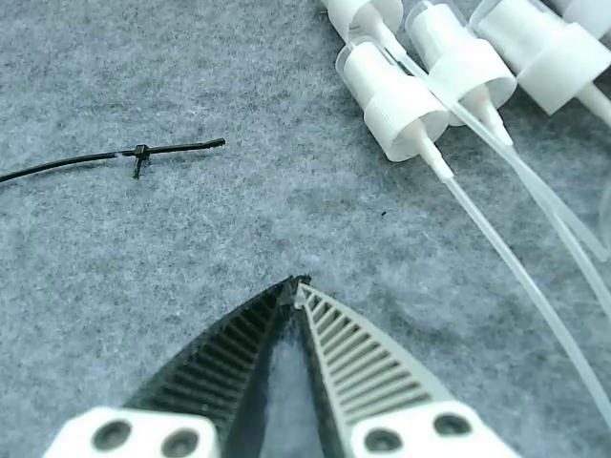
Is the spray tops at column 396, row 100 nearer to the point the photo was taken from than the spot at column 112, row 100? Return a boolean.
Answer:
True
Please verify whether the lens is less than 70 mm from the spot at column 539, row 150. Return a boolean.
Answer:
False
How far does the spot at column 52, row 431 sit from the spray tops at column 396, row 100? Measure in millimetres. A rough figure will do. Leave out the unit.
Answer:
161
Could you estimate how far the spot at column 52, row 431 is from the camera? Measure in millimetres. A rough figure will do. Leave out the unit.
Answer:
149
Measure the straight-line distance from the spot at column 243, row 228 to the spot at column 539, row 150. Measure in millimetres. A rough figure will do. Leave out the unit.
Answer:
103
The spot at column 582, row 105 and the spot at column 112, row 100: distance? Measure in millimetres. A rough figure will do. Leave out the unit.
Answer:
181
Depth to the spot at column 582, row 105, please. Measure in millimetres. A rough figure will do. Leave out the unit.
Answer:
143
how far away is the spot at column 243, row 228 from the camera in this shot
Measure in millimetres. A rough figure will do. Leave out the unit.
Answer:
156
